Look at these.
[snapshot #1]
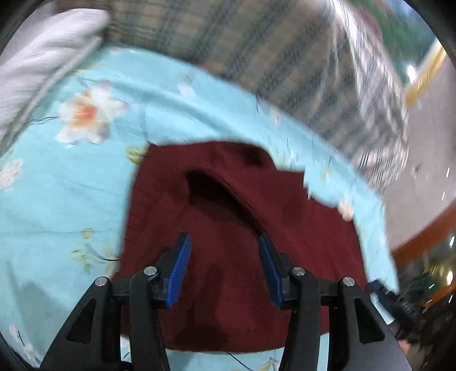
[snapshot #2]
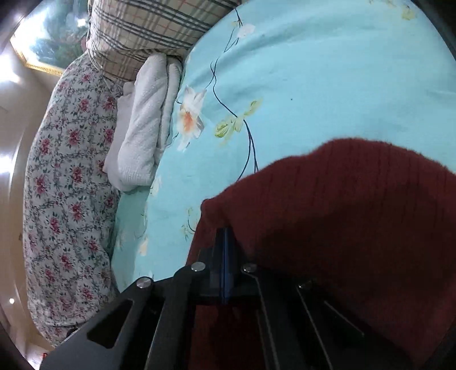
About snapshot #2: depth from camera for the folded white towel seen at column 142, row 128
Looking through the camera, the folded white towel seen at column 142, row 128 is about 313 millimeters away.
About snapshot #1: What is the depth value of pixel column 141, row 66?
The photo places pixel column 141, row 66 at a depth of 217 millimeters.
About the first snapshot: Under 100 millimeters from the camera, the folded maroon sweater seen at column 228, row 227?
no
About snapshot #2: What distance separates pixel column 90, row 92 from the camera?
As far as I can tell, pixel column 90, row 92 is 374 millimeters from the camera.
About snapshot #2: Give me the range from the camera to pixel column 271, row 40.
Pixel column 271, row 40 lies at roughly 131 millimeters from the camera.
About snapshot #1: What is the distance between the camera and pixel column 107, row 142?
Along the camera's viewing axis, pixel column 107, row 142 is 163 millimeters out.
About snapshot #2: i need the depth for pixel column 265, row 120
The depth of pixel column 265, row 120 is 137 millimeters.
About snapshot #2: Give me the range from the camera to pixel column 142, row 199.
The distance from the camera to pixel column 142, row 199 is 384 millimeters.
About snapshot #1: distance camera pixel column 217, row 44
Pixel column 217, row 44 is at a depth of 248 millimeters.
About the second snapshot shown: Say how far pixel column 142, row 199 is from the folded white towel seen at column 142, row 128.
A string stretched from pixel column 142, row 199 to the folded white towel seen at column 142, row 128 would measure 169 millimeters.
